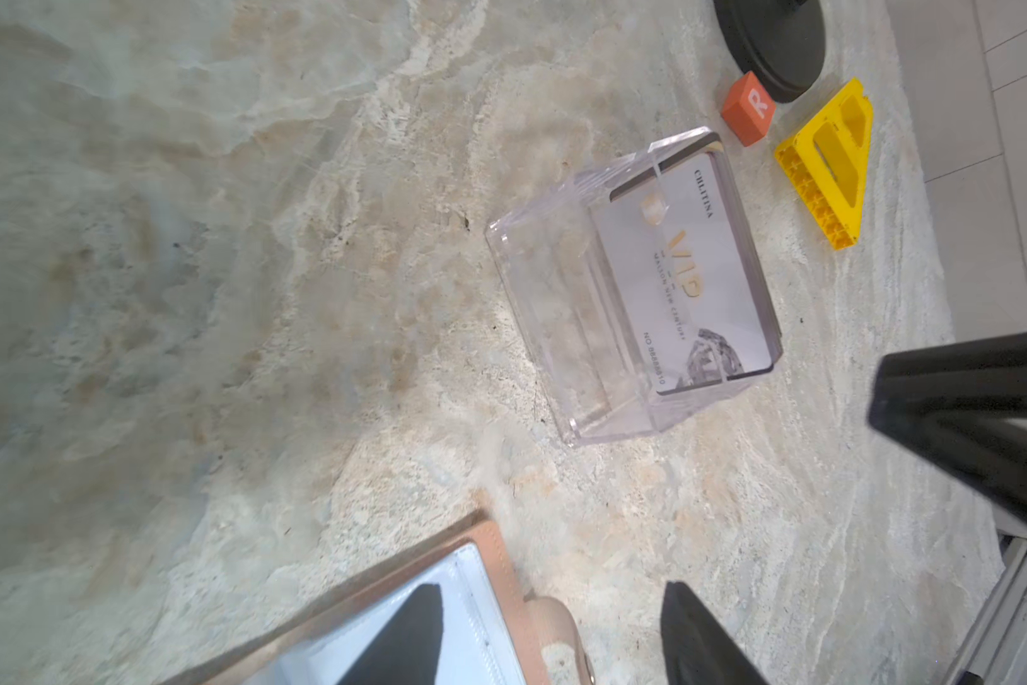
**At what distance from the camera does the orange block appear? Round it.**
approximately 0.28 meters

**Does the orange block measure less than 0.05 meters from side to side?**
yes

